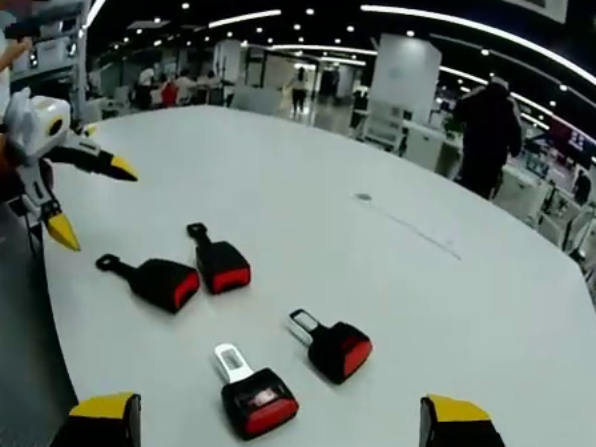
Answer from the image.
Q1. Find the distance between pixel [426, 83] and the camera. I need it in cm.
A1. The depth is 395.4 cm.

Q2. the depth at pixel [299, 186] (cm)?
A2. Looks like 62.9 cm.

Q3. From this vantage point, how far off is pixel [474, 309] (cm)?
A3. Estimated at 36.2 cm.

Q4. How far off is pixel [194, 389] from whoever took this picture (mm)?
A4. 204 mm, roughly.

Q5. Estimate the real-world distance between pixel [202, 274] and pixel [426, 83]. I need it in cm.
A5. About 492.6 cm, straight-line.

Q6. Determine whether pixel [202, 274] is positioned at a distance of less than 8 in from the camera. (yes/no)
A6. No

